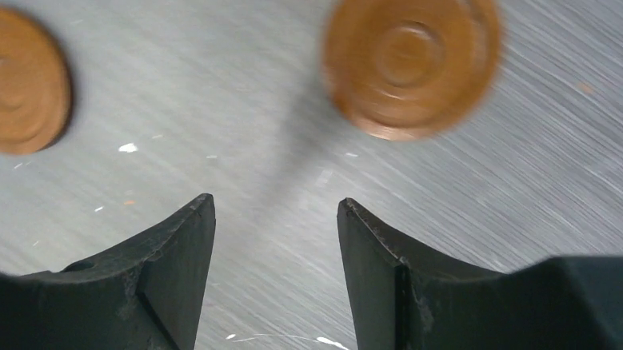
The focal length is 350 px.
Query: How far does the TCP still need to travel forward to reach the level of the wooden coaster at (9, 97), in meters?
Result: 0.125 m
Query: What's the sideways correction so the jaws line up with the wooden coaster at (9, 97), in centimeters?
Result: 20.5 cm left
